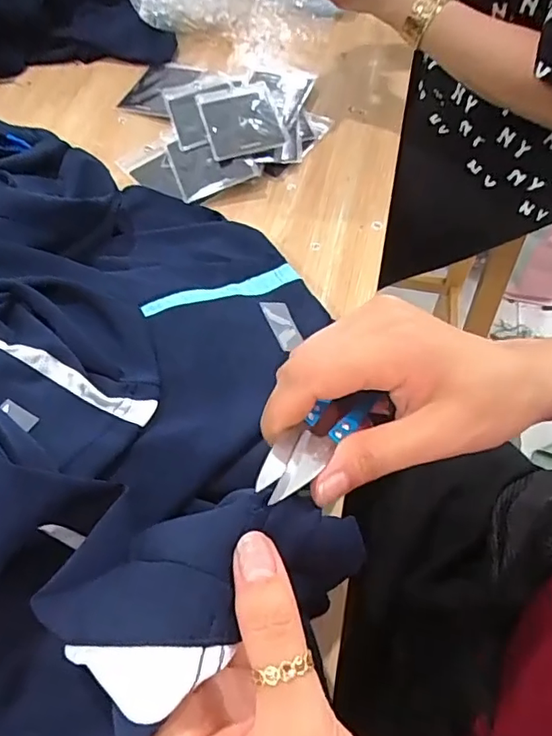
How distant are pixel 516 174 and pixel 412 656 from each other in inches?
20.14

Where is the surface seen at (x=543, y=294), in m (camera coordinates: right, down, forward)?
(0.710, -0.197, 1.486)

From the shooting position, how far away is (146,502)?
317 millimetres

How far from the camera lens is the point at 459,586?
1.383 ft

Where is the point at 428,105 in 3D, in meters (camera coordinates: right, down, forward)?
(0.192, -0.335, 0.691)

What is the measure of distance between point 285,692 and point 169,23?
0.839 meters

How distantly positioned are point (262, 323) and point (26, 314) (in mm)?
188

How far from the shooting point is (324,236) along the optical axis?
582mm

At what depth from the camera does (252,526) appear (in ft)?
0.580

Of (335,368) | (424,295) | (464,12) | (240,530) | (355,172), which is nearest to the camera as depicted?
(240,530)

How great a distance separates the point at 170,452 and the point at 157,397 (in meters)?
0.041

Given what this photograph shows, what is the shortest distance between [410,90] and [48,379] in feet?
2.093

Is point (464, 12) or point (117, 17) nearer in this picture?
point (464, 12)

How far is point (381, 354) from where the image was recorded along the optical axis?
20.1cm

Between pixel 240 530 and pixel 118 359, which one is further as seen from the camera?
pixel 118 359

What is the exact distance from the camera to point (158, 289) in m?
0.432

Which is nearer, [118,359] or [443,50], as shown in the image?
[118,359]

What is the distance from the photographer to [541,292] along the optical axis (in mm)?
1481

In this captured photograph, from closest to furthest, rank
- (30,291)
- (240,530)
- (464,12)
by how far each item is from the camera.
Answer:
(240,530) → (30,291) → (464,12)

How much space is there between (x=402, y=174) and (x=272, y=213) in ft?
0.517

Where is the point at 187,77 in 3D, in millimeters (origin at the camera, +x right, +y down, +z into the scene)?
(-122, -397, 711)

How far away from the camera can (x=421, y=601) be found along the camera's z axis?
43.2cm

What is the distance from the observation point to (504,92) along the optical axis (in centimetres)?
52.0
